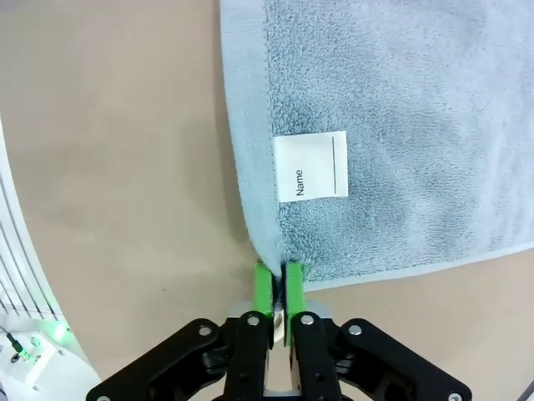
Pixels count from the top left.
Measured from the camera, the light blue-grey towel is 5 inches away.
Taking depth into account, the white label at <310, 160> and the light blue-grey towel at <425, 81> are 3 inches apart.
